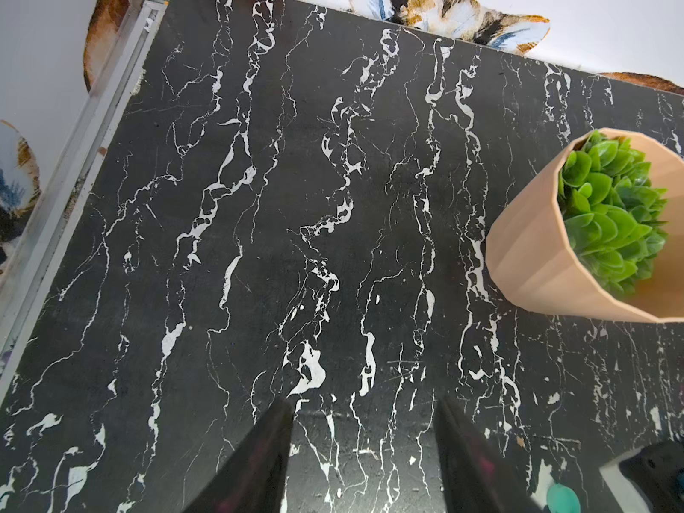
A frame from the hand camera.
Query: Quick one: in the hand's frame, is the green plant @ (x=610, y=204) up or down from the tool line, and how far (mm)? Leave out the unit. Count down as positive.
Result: -27
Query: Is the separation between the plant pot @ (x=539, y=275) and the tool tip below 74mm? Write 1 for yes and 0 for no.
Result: 0
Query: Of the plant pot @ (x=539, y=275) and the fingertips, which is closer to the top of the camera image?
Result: the plant pot @ (x=539, y=275)
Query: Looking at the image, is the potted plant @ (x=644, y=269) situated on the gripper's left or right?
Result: right
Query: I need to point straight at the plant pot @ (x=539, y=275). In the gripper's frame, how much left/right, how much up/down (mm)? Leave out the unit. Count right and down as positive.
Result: [131, 26]
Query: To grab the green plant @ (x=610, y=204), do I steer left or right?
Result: right
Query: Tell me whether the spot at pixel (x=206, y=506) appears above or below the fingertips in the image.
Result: below
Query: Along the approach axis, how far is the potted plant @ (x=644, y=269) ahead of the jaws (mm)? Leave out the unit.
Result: 118
